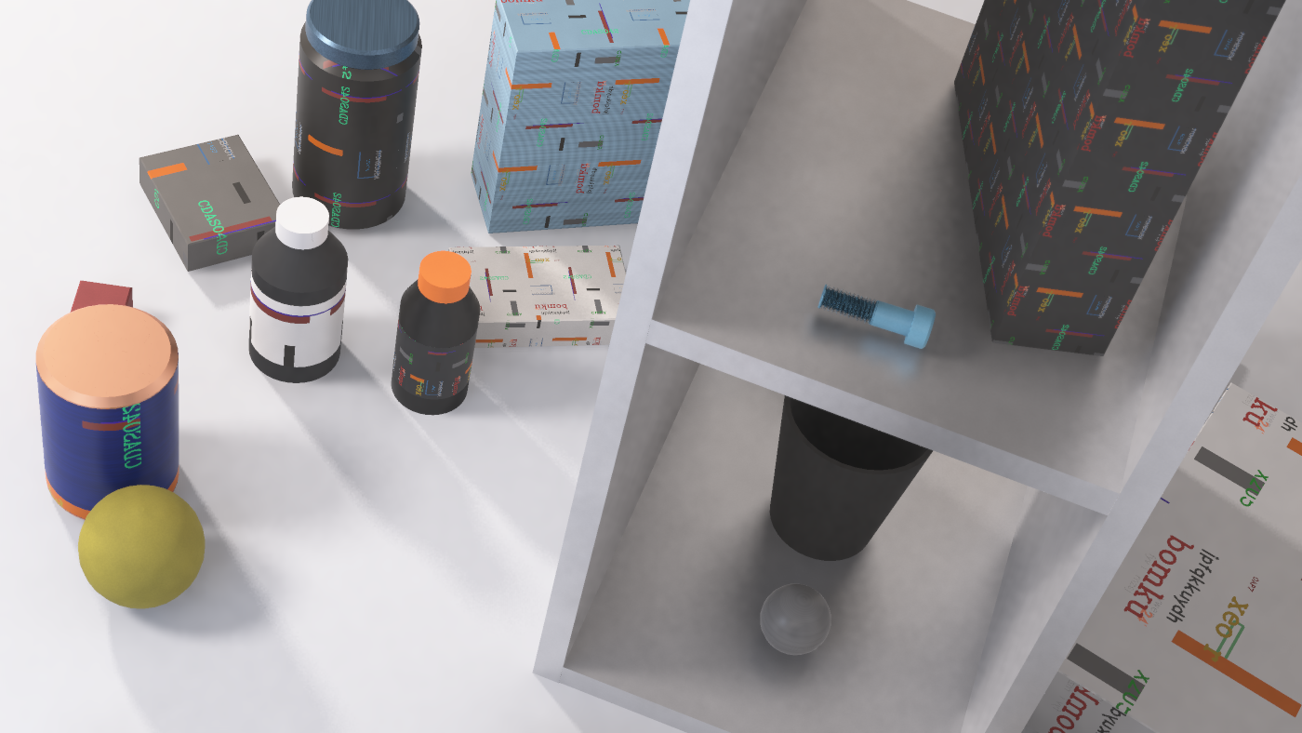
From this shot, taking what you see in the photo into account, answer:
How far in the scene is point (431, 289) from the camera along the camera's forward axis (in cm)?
115.0

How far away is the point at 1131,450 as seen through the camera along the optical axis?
0.879m

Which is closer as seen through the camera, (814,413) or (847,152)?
(847,152)

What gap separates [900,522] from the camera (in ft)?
3.954

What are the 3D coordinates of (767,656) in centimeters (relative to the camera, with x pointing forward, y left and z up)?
(112.4, -6.6, -16.3)

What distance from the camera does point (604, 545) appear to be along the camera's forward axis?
107.4cm

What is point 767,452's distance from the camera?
1.224 metres

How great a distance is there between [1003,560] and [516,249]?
0.366 metres

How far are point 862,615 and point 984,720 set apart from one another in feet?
0.454

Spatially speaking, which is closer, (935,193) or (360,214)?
(935,193)

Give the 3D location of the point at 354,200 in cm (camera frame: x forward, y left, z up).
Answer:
(128.2, 19.1, 10.7)

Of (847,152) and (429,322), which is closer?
(847,152)

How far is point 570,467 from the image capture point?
1.210 meters

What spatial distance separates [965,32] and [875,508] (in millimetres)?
270

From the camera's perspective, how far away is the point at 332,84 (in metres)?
1.213

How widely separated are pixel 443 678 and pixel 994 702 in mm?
300

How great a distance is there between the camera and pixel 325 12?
1.213m
